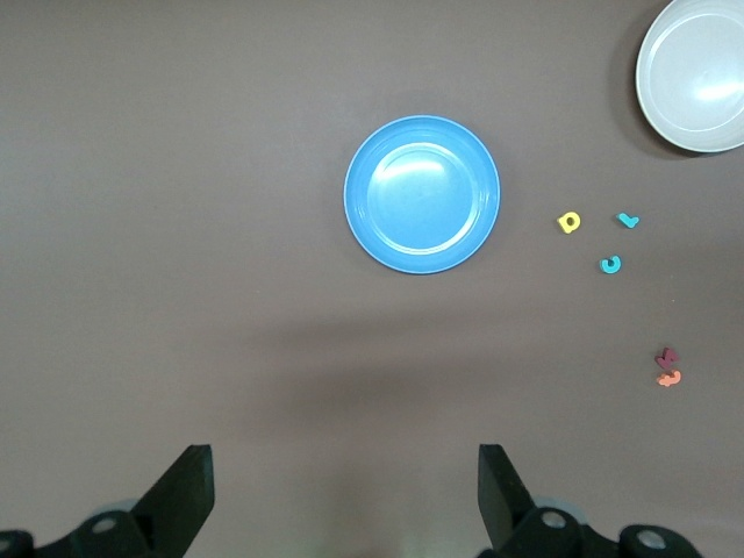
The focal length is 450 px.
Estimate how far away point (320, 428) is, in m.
0.636
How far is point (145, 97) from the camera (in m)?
0.565
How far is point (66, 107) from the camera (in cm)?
56.5
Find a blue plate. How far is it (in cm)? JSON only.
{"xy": [422, 192], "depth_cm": 58.4}
